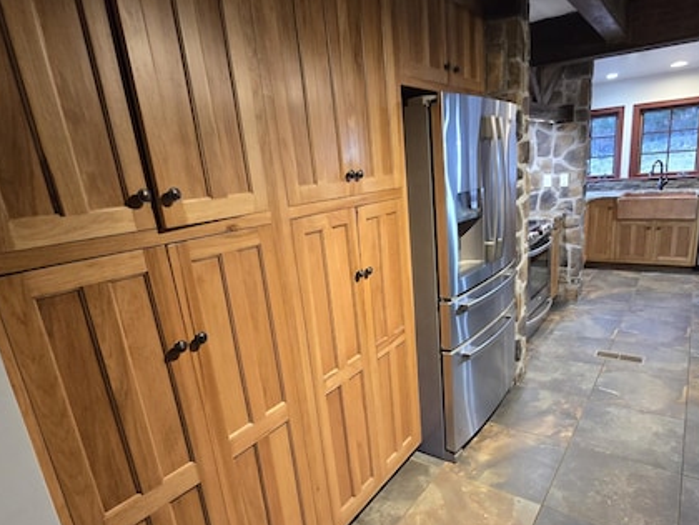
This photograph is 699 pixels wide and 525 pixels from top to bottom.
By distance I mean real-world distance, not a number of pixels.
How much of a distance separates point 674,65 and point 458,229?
479 centimetres

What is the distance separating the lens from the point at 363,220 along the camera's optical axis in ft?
5.39

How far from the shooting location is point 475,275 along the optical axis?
202 cm

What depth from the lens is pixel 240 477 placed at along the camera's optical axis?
1.25 m

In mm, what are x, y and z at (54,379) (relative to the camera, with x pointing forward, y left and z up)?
(895, 573, -235)

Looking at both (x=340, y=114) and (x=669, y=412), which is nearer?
(x=340, y=114)

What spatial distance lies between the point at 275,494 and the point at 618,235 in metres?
5.25

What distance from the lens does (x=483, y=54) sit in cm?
236

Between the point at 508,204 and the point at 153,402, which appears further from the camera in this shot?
the point at 508,204

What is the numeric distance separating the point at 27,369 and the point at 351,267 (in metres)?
0.99

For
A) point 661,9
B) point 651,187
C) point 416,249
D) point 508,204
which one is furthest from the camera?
point 651,187

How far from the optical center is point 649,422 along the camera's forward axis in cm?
214

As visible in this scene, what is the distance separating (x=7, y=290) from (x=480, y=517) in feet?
5.80

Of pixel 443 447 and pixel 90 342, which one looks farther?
pixel 443 447

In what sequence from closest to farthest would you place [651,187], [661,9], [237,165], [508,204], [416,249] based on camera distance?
[237,165]
[416,249]
[508,204]
[661,9]
[651,187]

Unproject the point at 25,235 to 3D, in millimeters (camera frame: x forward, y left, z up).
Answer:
(863, 587, 43)

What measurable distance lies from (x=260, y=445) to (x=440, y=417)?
1060mm

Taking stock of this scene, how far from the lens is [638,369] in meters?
2.70

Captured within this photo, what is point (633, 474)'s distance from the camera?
70.8 inches

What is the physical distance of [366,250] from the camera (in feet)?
5.48

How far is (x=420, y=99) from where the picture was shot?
5.73 ft

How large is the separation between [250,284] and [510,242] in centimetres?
159

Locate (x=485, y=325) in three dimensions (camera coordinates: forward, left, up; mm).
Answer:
(2146, -717, -334)
